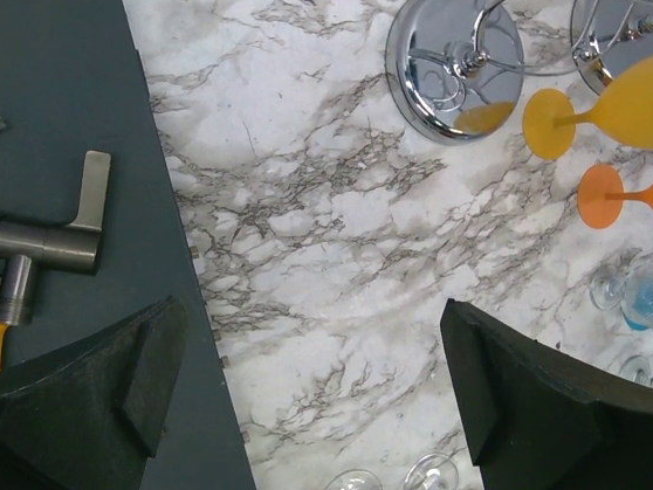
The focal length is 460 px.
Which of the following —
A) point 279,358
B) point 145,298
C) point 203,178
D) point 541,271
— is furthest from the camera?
point 541,271

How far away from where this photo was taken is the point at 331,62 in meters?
0.401

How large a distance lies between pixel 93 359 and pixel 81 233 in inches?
8.45

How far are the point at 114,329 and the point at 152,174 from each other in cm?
22.3

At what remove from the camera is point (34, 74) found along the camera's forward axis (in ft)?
0.938

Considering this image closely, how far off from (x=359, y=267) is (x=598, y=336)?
33.6cm

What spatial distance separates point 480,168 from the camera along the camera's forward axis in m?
0.465

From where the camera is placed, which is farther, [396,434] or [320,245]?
[396,434]

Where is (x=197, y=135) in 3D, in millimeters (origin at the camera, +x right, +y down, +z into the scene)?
(-103, -87, 366)

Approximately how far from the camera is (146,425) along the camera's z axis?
120 mm

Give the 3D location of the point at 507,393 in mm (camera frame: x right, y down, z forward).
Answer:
(39, 32, 98)

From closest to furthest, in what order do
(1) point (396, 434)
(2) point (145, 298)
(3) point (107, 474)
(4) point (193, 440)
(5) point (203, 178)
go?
(3) point (107, 474) < (2) point (145, 298) < (4) point (193, 440) < (5) point (203, 178) < (1) point (396, 434)

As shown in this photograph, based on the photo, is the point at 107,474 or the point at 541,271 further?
the point at 541,271

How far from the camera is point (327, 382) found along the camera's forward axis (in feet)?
1.390

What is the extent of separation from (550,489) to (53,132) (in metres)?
0.322

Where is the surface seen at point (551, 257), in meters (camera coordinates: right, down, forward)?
(0.253, 0.014, 0.509)

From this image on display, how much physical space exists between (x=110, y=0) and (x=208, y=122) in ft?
0.339

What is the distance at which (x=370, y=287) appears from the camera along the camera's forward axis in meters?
0.431

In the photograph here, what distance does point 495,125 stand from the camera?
17.55 inches

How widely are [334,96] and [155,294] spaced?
0.224 meters

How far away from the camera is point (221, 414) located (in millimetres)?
347

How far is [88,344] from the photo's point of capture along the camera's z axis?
10.3cm

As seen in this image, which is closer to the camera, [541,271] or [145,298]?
[145,298]
